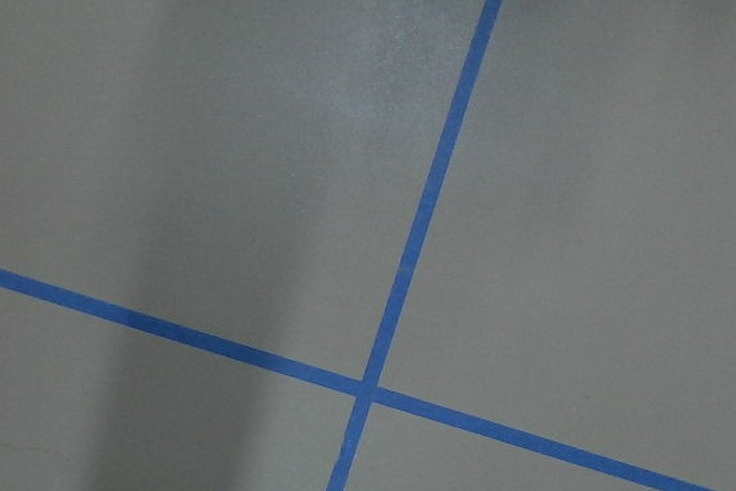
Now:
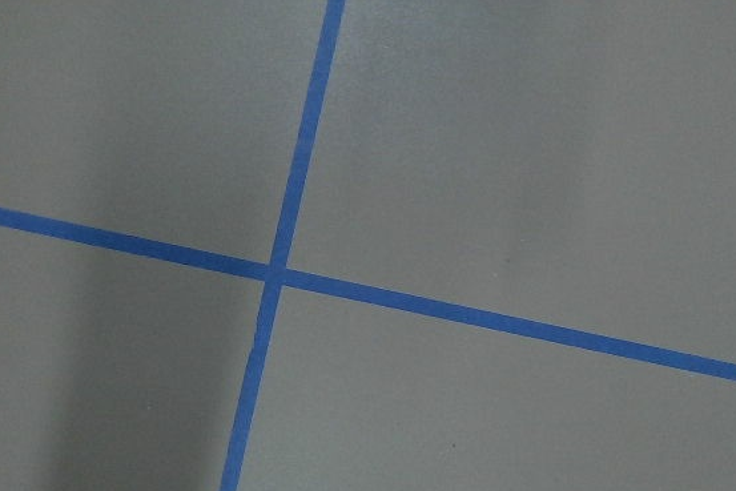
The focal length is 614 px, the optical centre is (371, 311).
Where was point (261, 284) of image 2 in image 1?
[352, 399]
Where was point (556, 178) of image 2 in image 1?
[646, 322]
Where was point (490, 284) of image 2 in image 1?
[573, 418]
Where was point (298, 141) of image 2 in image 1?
[403, 266]
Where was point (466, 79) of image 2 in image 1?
[568, 219]
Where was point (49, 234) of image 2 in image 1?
[157, 334]
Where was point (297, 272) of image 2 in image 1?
[390, 391]
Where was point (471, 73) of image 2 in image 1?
[573, 215]
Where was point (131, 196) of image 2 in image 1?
[238, 304]
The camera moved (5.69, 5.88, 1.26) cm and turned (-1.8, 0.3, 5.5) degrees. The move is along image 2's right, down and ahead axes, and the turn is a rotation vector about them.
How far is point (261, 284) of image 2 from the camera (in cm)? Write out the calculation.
Same point in image 1: (352, 399)
Lens distortion: small
Without the rotation = (352, 399) rotated by (1.8, -0.3, -5.5) degrees = (356, 381)
Shift in y = 381 − 284 = 97 px
Pixels from centre = 381 − 311 = 70 px
Depth = (focal length × move down − pixels from centre × move ahead) / shift = (614 × 5.88 − 70 × 1.26) / 97 = (3610.32 − 88.2) / 97 = 3522.12 / 97 = 36.3 cm
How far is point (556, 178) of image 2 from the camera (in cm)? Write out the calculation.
Same point in image 1: (646, 322)
Lens distortion: small
Without the rotation = (646, 322) rotated by (1.8, -0.3, -5.5) degrees = (641, 277)
Shift in y = 277 − 178 = 99 px
Pixels from centre = 277 − 311 = -34 px
Depth = (focal length × move down − pixels from centre × move ahead) / shift = (614 × 5.88 − (-34) × 1.26) / 99 = (3610.32 − (-42.84)) / 99 = 3653.16 / 99 = 36.9 cm
